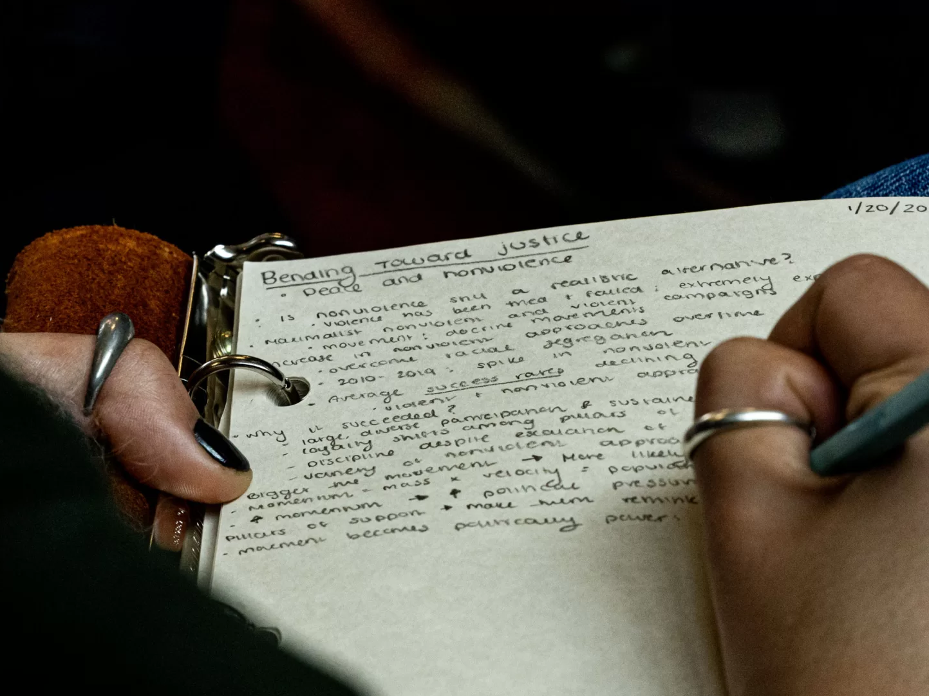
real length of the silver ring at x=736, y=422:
0.8 inches
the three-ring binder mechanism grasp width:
1.1 inches
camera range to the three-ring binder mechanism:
12.4 inches
